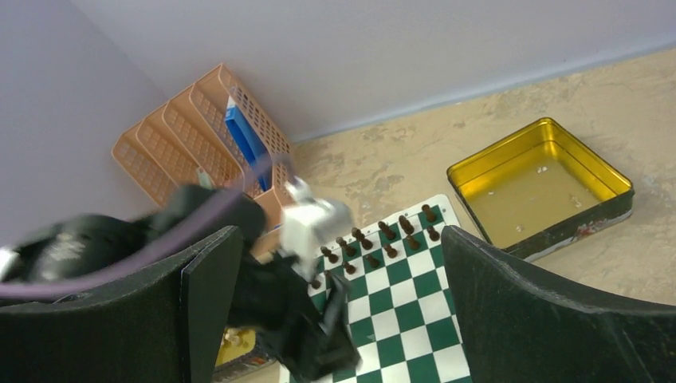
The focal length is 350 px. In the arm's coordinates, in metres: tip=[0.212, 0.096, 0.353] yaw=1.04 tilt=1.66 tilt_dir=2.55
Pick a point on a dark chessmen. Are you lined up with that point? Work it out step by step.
Dark chessmen: at (383, 231)
Going straight down, the gripper lands: below the picture
Offset right in the picture ≈ -0.106 m
Offset up in the picture ≈ 0.264 m
Picture right, in the arm's axes = (cos(yaw), sin(yaw)) = (cos(1.04), sin(1.04)) = (0.506, 0.862)
Picture up, in the arm's axes = (-sin(yaw), cos(yaw)) = (-0.862, 0.506)
Move = offset right × picture right + offset up × picture up = -0.106 × (0.506, 0.862) + 0.264 × (-0.862, 0.506) = (-0.281, 0.042) m
New position = tip + move = (0.212, 0.096) + (-0.281, 0.042) = (-0.069, 0.138) m
Length of the move = √((-0.281)² + 0.042²) = 0.284 m
Lined up (within 0.02 m)? 0.284 ≥ 0.02, so no
